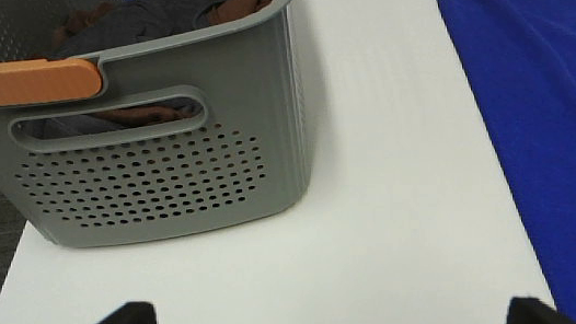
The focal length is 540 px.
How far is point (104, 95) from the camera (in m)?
0.32
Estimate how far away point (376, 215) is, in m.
0.45
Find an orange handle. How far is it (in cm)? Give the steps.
Position in the image: (36, 81)
Edge pixels: (39, 59), (42, 102)
Size in the image = √((42 - 39)² + (102 - 59)²) = 43 px
Real size ≈ 2.5 cm
Depth = focal length · real size / size in the image = 540 · 2.5 / 43 = 31.4 cm
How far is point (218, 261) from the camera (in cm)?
43.6
